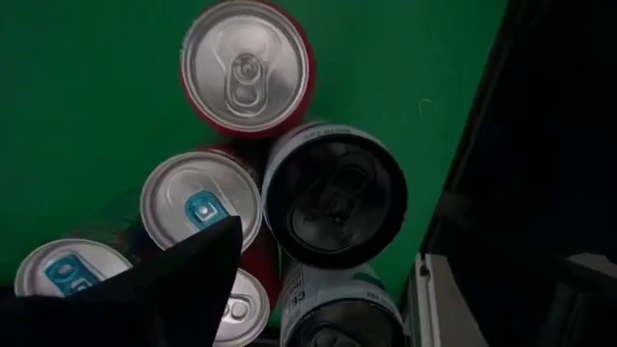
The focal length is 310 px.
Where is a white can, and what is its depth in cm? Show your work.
Pixel: (339, 307)
Endpoints: (282, 305), (394, 305)
Span in pixels = 394 - 282 = 112 px
Actual span ≈ 5.0 cm
Depth = focal length × actual span / span in pixels = 310 × 5.0 / 112 = 13.8 cm
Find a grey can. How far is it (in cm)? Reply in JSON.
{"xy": [69, 264], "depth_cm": 13.3}
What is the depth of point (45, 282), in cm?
13.2
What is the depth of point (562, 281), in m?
0.061
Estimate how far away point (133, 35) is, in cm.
22.9
